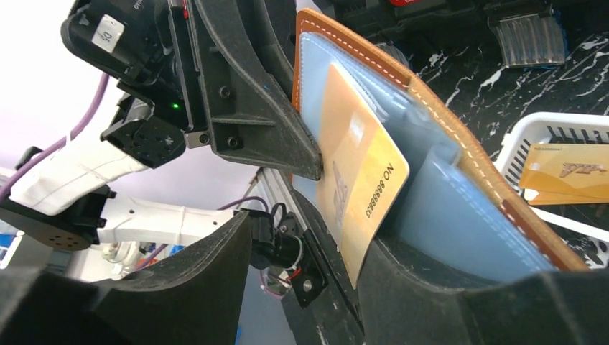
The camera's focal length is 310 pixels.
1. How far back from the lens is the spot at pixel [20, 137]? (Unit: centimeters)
About 59.6 cm
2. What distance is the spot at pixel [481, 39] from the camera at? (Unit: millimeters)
About 444 mm
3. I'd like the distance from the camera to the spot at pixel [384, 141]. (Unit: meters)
About 0.090 m
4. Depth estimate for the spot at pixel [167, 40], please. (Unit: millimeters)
About 226 mm
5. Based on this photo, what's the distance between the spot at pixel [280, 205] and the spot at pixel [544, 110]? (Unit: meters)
About 0.496 m
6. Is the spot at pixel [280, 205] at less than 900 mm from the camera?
Yes
